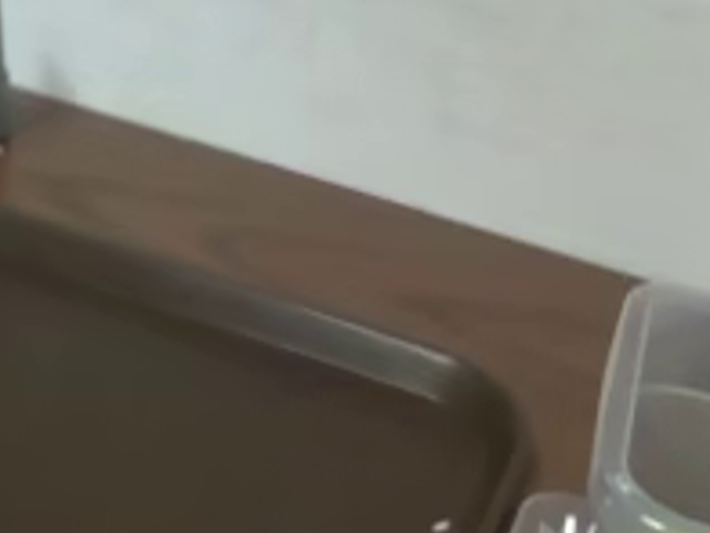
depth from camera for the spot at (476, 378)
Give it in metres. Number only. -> 0.461
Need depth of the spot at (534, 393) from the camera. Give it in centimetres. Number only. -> 48.4
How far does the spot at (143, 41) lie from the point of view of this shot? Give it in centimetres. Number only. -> 66.1
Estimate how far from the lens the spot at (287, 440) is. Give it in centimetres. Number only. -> 42.3
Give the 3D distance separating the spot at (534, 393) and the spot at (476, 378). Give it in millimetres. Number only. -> 36
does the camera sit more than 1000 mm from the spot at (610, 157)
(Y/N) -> N.
